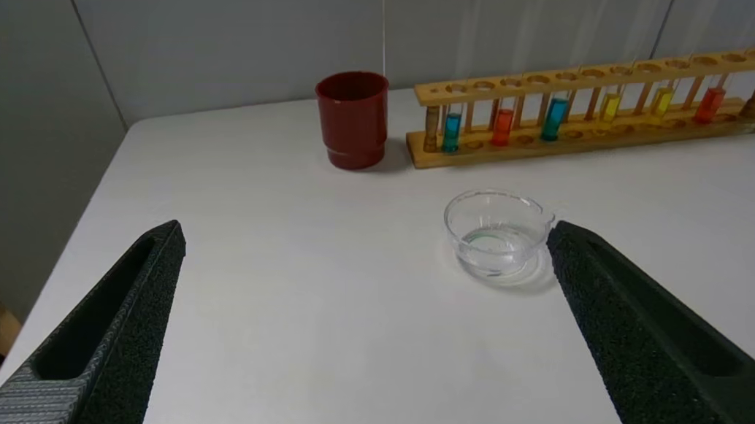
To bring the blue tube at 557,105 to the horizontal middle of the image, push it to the left.
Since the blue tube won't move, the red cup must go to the right in the image to meet it.
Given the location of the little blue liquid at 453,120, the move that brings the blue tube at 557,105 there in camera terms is 11.2 centimetres to the left, 1.5 centimetres down and 0.7 centimetres forward.
